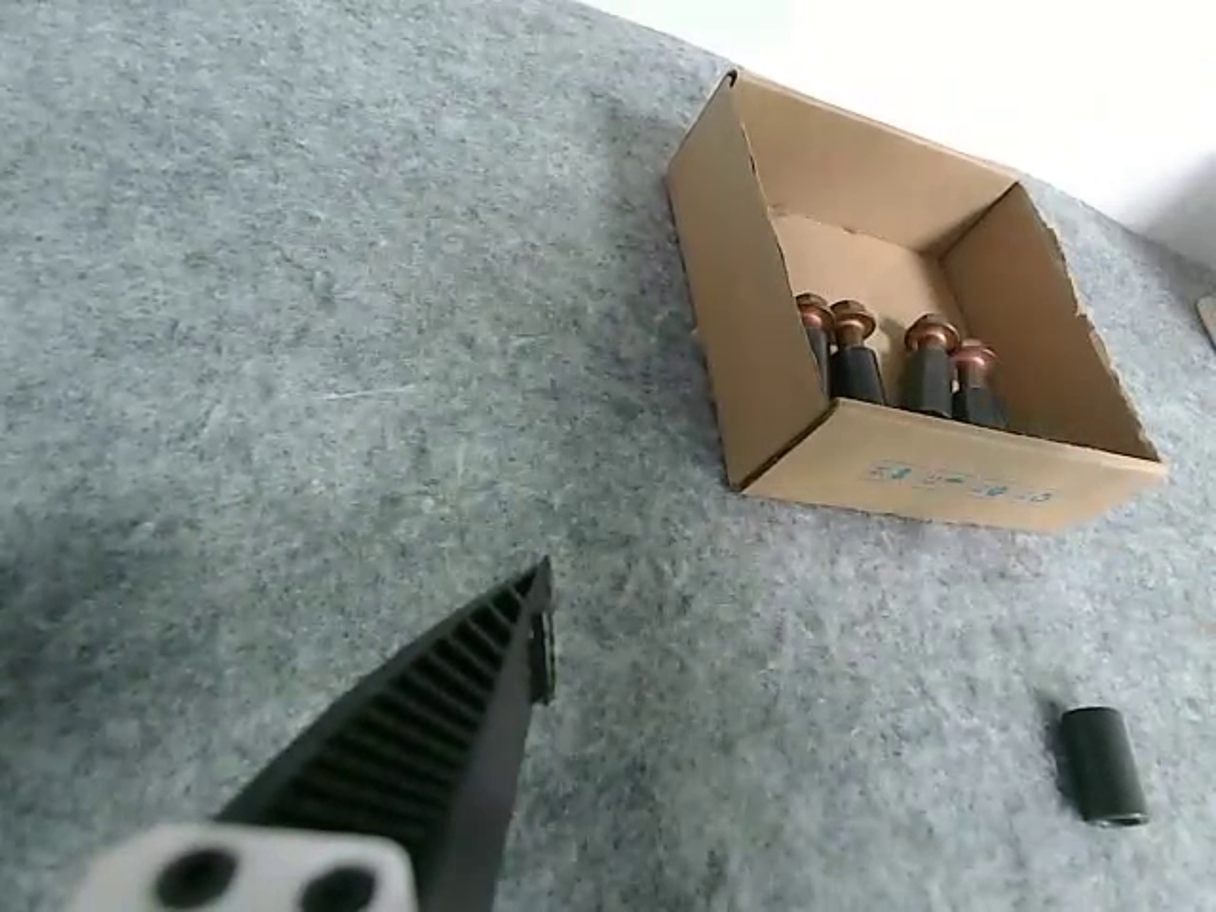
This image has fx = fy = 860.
| the loose black sleeve est. width | 0.020 metres |
| 3D dist the box at [912, 474] to the loose black sleeve at [1099, 762] | 0.107 metres |
